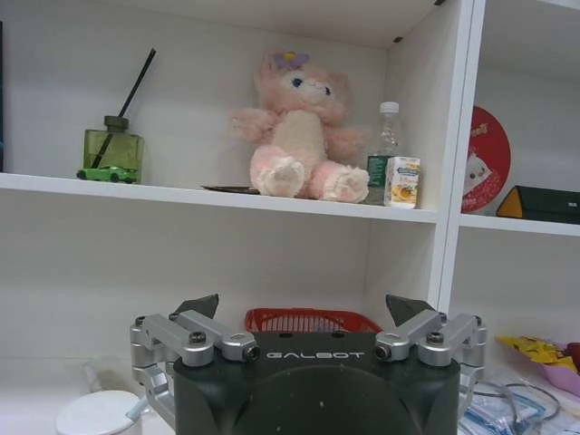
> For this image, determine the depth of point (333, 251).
0.747 m
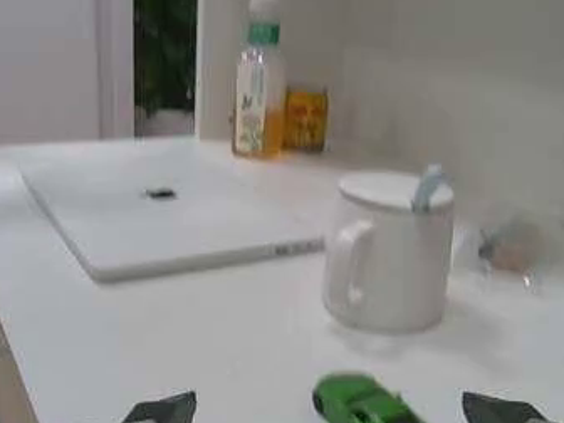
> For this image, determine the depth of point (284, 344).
0.434 m
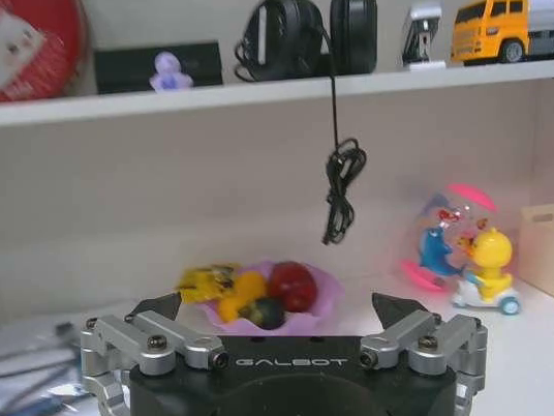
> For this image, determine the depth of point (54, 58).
0.510 m
